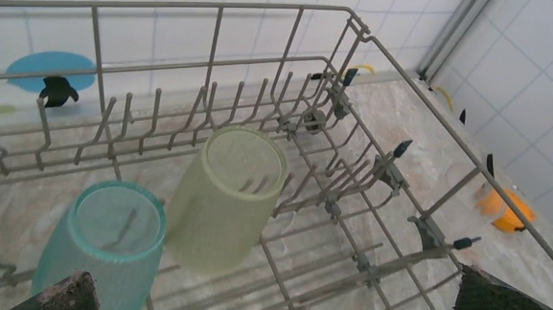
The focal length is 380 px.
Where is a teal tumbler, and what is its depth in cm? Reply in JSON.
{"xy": [107, 236], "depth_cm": 20.5}
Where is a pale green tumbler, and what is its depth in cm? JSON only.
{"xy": [220, 207], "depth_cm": 23.7}
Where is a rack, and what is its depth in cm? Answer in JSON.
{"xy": [342, 168], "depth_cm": 44.1}
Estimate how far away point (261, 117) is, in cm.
50.0
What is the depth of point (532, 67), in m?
0.582
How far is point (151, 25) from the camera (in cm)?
42.9
